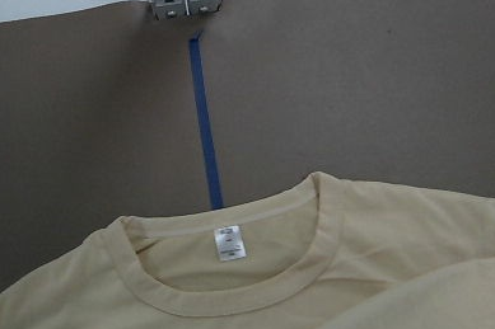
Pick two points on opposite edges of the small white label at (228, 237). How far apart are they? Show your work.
Physical span ≈ 2.5 cm
Edge pixels: (226, 226), (233, 259)
Apparent span = √((233 − 226)² + (259 − 226)²) = 34 px
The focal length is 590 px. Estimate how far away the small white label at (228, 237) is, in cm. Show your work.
Depth = focal length × physical span / apparent span = 590 × 2.5 / 34 = 43.4 cm
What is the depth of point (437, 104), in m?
0.51
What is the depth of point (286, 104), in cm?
52.5
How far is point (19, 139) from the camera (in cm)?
53.5
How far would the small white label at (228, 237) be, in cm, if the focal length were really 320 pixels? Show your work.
Depth = focal length × physical span / apparent span = 320 × 2.5 / 34 = 23.5 cm
